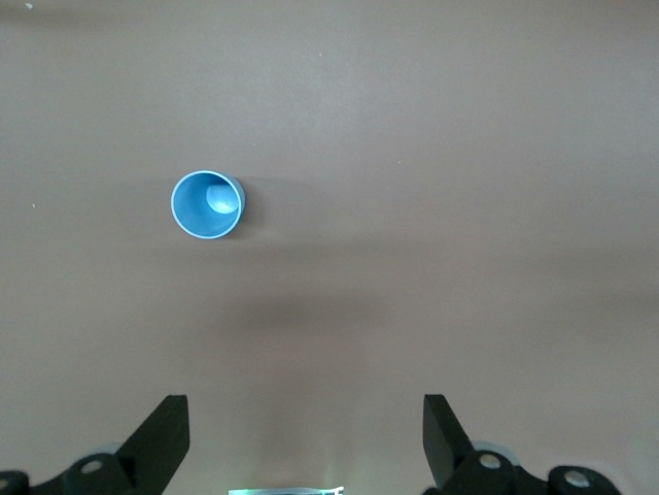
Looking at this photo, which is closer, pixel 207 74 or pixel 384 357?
pixel 207 74

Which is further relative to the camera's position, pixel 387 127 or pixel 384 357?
pixel 384 357

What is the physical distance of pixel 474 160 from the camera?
0.565 meters

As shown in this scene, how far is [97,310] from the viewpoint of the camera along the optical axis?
0.583 m

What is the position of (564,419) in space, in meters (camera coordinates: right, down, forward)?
(0.403, 0.290, 0.687)

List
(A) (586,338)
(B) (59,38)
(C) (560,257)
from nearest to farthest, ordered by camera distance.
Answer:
(B) (59,38), (C) (560,257), (A) (586,338)

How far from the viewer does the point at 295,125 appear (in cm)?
53.7

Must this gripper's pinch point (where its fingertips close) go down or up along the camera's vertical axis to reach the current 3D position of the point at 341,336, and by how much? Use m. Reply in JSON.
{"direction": "down", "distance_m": 0.069}

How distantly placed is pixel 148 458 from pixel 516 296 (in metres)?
0.610

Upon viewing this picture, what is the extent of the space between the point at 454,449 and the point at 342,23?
1.729 feet

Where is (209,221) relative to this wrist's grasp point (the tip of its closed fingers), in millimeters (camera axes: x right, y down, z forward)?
(-152, -103, 362)

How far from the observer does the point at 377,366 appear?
0.636 m

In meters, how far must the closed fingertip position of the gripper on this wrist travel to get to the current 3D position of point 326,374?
0.488

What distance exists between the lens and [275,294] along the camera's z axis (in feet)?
1.954

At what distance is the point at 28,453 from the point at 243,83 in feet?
2.184

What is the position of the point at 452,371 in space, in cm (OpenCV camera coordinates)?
(19.5, 19.5, 64.8)

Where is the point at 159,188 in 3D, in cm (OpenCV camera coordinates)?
(-23.8, -8.7, 54.5)

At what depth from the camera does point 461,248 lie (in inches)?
23.49

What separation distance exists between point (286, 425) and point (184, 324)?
235mm

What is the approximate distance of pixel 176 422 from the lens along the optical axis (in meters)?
0.139

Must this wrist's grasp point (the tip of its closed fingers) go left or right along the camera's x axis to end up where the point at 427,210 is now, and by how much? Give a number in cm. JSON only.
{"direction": "right", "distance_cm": 14.8}

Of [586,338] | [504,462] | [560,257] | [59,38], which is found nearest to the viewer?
[504,462]

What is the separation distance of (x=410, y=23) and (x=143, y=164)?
0.399 metres

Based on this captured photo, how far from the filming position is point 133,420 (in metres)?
0.631

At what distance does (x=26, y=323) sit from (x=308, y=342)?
0.415 meters

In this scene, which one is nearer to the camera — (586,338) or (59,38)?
(59,38)

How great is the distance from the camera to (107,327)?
59.0 centimetres
